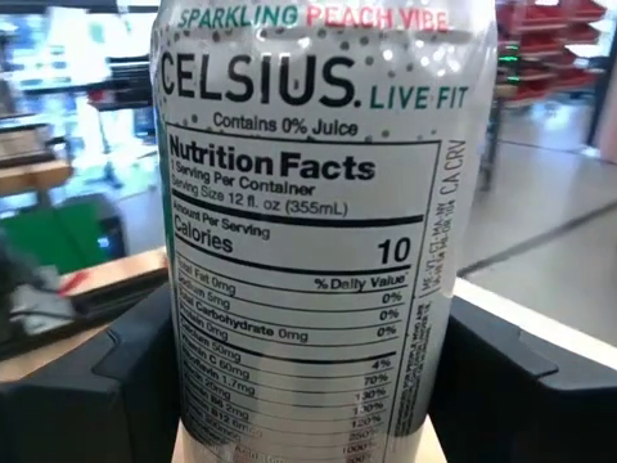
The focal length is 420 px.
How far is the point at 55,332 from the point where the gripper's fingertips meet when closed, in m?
0.525

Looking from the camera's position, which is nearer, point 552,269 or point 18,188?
point 18,188

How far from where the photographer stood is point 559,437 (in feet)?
0.197

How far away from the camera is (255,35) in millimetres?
51

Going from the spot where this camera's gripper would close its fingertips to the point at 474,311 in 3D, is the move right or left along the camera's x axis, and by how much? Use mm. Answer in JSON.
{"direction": "right", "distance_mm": 33}

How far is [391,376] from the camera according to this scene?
0.231 feet

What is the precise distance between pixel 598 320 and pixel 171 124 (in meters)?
2.366

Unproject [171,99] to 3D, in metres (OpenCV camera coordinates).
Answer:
(-0.020, -0.019, 0.059)

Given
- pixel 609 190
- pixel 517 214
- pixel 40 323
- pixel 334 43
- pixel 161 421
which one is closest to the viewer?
pixel 334 43

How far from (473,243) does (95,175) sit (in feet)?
10.240

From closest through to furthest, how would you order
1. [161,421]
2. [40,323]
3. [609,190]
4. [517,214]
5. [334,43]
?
[334,43] → [161,421] → [40,323] → [517,214] → [609,190]

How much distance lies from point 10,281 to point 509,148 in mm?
5217

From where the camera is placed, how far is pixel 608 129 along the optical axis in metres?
3.793

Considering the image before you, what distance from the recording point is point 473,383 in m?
0.078

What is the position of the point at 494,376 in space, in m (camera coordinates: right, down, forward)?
(0.031, 0.024, 0.073)

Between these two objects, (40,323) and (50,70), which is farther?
(50,70)

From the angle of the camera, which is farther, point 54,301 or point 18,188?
point 18,188

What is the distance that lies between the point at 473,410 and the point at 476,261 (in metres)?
2.600

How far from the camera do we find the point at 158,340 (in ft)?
0.239

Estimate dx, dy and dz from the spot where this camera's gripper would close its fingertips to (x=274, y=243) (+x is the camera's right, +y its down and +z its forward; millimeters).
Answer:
(-5, -16, -51)

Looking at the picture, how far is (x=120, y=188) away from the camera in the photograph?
11.311 feet

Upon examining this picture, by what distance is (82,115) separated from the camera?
11.563 ft

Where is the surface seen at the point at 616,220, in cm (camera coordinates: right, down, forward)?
(205.3, -7.4, 298.0)

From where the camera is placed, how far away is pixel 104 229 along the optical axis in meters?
1.703

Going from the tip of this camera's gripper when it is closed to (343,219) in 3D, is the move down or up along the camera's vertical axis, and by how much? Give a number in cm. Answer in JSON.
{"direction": "up", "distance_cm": 1.9}

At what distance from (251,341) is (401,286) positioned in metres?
0.025

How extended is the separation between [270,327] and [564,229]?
3.269m
